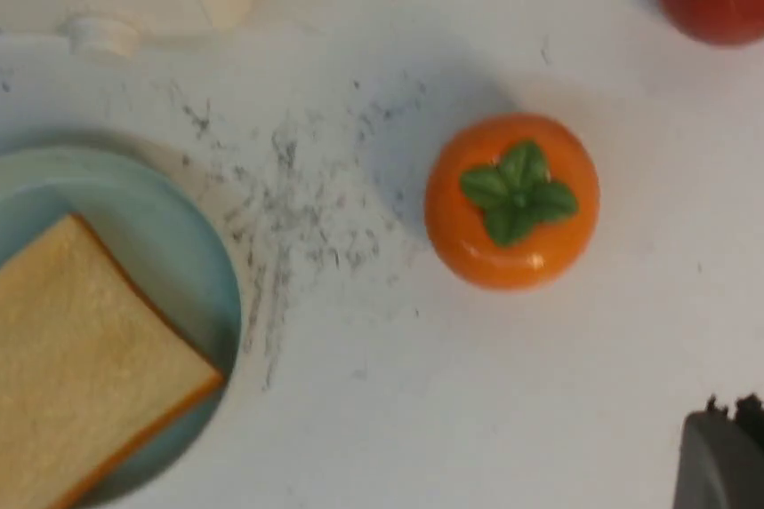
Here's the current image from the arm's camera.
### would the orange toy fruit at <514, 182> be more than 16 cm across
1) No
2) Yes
1) No

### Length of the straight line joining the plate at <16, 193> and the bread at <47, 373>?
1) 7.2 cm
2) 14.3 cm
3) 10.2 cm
3) 10.2 cm

